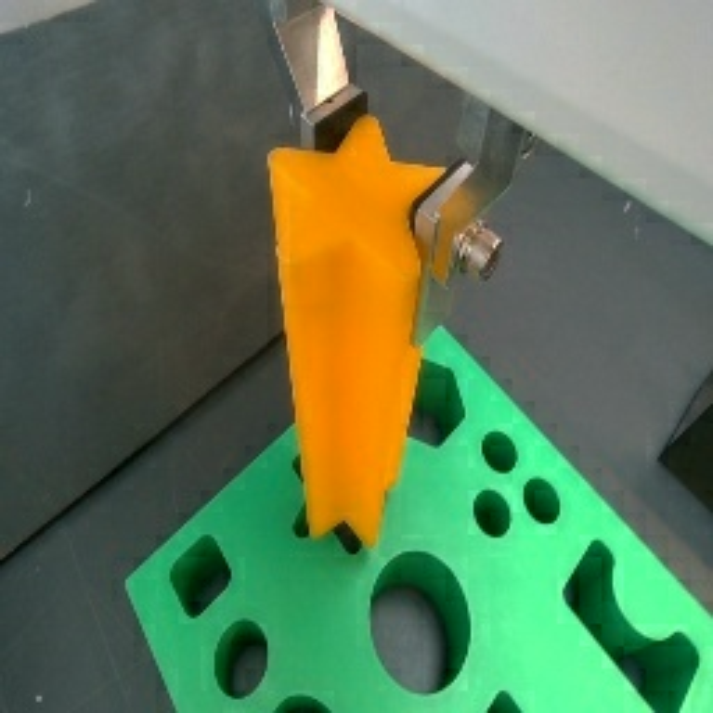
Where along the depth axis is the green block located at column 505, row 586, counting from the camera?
Roughly 23.5 cm

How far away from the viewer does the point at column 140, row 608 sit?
Roughly 22.4 cm

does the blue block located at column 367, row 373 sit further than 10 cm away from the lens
I'd need a view that shows the blue block, and this one doesn't.

